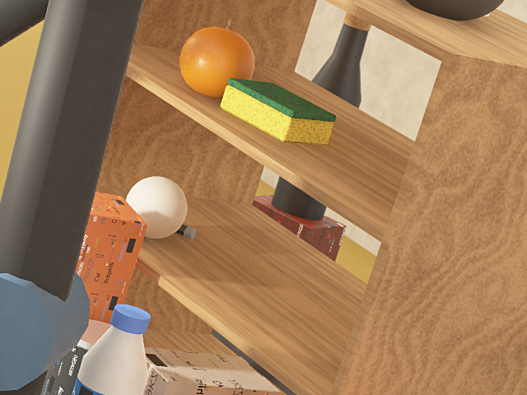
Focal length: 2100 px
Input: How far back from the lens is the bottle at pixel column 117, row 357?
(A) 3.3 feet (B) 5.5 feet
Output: B
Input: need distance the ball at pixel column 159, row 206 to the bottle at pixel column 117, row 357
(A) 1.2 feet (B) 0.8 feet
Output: B
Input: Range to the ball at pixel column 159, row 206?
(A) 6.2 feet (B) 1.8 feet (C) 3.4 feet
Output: A
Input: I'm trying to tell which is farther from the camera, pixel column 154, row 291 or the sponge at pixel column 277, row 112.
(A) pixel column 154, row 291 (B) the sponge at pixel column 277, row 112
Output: A
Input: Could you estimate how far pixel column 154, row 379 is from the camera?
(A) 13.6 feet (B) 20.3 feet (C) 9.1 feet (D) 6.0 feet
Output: D
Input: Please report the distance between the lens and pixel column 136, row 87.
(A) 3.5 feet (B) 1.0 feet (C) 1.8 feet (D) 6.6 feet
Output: D
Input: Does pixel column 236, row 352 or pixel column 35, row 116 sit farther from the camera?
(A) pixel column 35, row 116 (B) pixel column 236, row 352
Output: B
